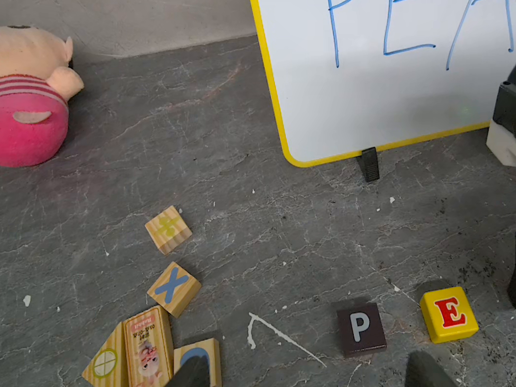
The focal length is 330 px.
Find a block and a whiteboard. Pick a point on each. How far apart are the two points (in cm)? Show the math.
Block: at (446, 309), depth ≈ 23.0 cm
Whiteboard: at (397, 85), depth ≈ 28.6 cm
Gap across the image ≈ 16.5 cm
Depth gap = 28.6 - 23.0 = 5.6 cm
Total distance = sqrt(gap across the image^2 + depth gap^2) = sqrt(16.5^2 + 5.6^2) = 17.4 cm
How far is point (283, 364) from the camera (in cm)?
23.9
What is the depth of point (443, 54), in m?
0.279
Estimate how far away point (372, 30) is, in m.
0.263
